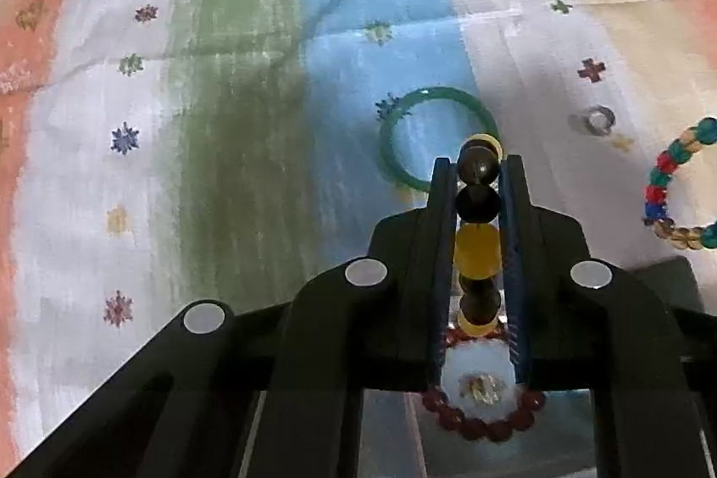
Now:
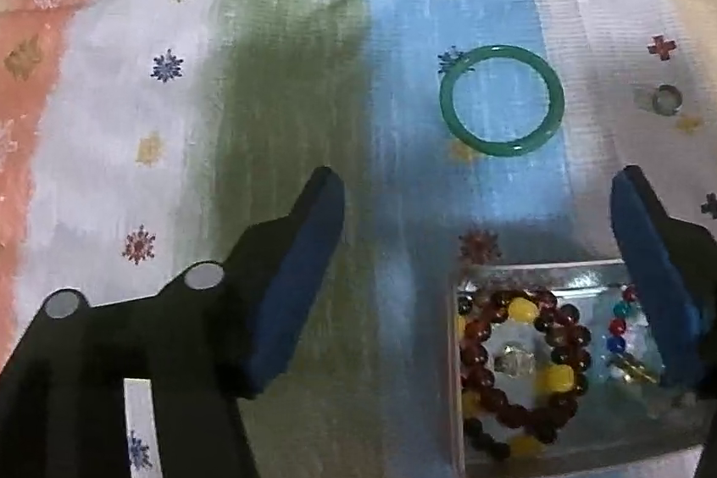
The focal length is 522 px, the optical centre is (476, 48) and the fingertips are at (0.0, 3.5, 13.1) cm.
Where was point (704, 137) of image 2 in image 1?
[640, 153]
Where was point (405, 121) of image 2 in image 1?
[349, 172]
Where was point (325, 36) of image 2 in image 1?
[268, 97]
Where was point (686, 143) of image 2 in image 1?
[622, 161]
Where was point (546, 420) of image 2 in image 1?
[504, 431]
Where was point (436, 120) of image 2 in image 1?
[378, 168]
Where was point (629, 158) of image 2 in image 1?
[565, 182]
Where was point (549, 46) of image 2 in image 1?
[480, 82]
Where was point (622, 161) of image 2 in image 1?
[557, 186]
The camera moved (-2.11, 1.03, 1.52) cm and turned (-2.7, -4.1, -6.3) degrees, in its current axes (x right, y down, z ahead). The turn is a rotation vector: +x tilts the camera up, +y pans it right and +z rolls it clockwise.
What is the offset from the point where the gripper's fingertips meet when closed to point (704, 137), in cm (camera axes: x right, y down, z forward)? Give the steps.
Same point in image 1: (640, 153)
Lens distortion: too large to triangulate
Estimated depth ~ 31.0 cm
Right of the camera ~ 14.7 cm
Down from the camera ~ 5.8 cm
From the fingertips = (right, down, depth) - fingertips = (14.7, 5.8, 31.0) - (0.0, 3.5, 13.1) = (14.7, 2.3, 17.9) cm
Between the fingers? no
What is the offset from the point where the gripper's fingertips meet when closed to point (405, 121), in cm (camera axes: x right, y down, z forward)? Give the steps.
Same point in image 1: (349, 172)
Lens distortion: too large to triangulate
Estimated depth ~ 29.7 cm
Right of the camera = (x - centre x) * depth / focal length = (405 - 476) * 29.7 / 522 = -4.0 cm
Down from the camera = (y - centre y) * depth / focal length = (121 - 48) * 29.7 / 522 = 4.2 cm
From the fingertips = (right, down, depth) - fingertips = (-4.0, 4.2, 29.7) - (0.0, 3.5, 13.1) = (-4.0, 0.7, 16.6) cm
Between the fingers? no
